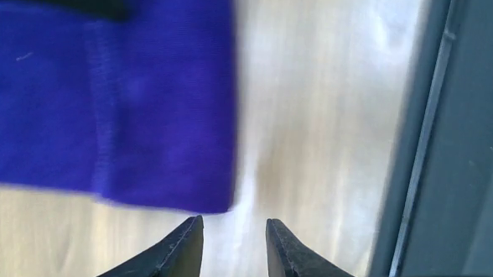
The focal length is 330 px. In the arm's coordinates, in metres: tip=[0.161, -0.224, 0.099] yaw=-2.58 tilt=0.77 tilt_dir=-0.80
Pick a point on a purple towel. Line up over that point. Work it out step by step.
Purple towel: pixel (118, 112)
Spot straight below the gripper: (262, 193)
Error right in the picture ≈ -0.098 m
Error up in the picture ≈ 0.058 m
Picture right, in the arm's axes = (cos(yaw), sin(yaw)) = (cos(-2.58), sin(-2.58)) = (-0.846, -0.533)
Picture up, in the arm's axes = (-sin(yaw), cos(yaw)) = (0.533, -0.846)
Move = error right · picture right + error up · picture up = -0.098 · (-0.846, -0.533) + 0.058 · (0.533, -0.846) = (0.114, 0.003) m
Target = tip + move = (0.161, -0.224) + (0.114, 0.003) = (0.275, -0.221) m
Distance to move = √(0.114² + 0.003²) = 0.114 m
Already lined up (within 0.02 m)? 0.114 ≥ 0.02, so no
